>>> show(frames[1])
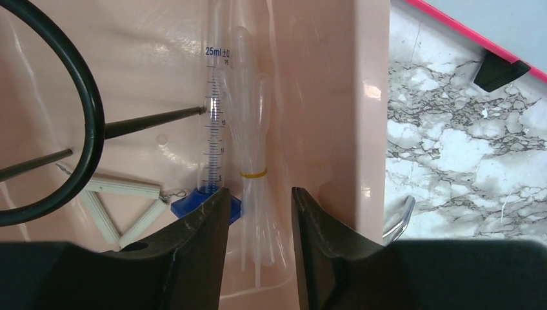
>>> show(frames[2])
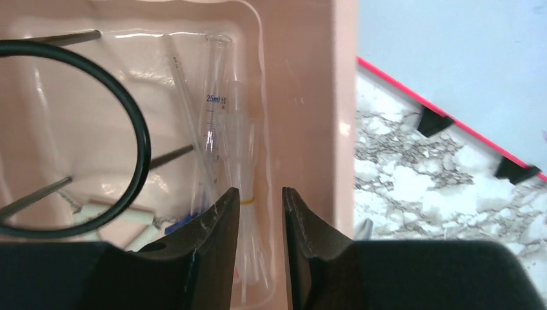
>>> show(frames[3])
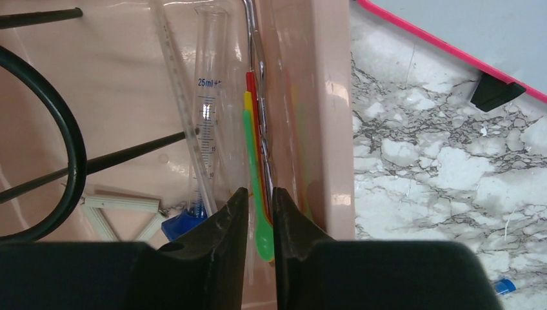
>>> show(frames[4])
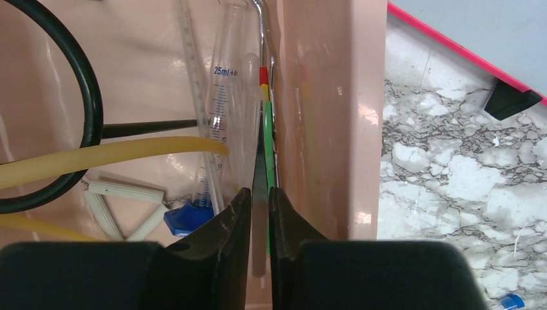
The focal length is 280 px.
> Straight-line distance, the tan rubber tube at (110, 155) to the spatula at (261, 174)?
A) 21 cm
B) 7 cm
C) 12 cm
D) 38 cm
C)
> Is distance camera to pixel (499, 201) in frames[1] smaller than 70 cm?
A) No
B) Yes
B)
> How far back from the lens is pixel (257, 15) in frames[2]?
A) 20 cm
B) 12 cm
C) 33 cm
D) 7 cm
A)
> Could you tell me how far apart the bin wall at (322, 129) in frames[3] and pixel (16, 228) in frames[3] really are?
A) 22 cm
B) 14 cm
A)
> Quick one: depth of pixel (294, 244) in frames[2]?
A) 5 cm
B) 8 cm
B)
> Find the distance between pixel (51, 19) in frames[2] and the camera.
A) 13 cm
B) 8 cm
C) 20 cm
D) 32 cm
C)
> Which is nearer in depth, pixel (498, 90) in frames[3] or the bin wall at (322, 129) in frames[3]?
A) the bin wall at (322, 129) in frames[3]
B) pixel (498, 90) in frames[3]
A)
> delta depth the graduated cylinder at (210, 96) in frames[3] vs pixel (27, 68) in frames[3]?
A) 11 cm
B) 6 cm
A)
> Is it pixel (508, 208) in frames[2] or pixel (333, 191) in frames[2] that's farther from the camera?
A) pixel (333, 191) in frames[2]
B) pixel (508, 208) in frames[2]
B)
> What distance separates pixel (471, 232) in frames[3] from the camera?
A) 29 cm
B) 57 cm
A)
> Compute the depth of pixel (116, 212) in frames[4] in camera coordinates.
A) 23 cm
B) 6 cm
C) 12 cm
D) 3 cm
A)
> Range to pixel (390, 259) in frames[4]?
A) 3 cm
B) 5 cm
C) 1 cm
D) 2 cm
A)
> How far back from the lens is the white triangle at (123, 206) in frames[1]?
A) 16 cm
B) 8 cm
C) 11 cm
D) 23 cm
D)
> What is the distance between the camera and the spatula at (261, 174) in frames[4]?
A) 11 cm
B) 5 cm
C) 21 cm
C)
